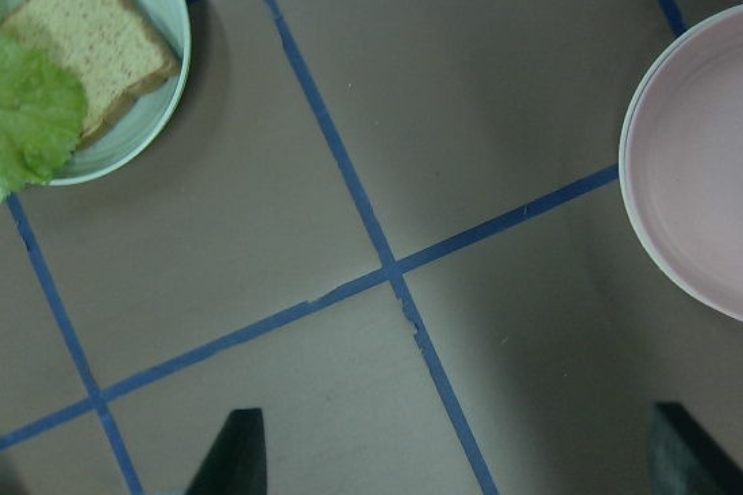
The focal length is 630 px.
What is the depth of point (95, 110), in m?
0.43
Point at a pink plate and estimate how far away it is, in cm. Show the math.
Position in the image: (726, 150)
Edge pixels: (726, 11), (726, 313)
Apparent span = 313 - 11 = 302 px
True span: about 18.5 cm
Distance = focal length * true span / apparent span = 630 * 18.5 / 302 = 38.6 cm
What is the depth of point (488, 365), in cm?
42.8
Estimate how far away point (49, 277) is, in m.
0.47
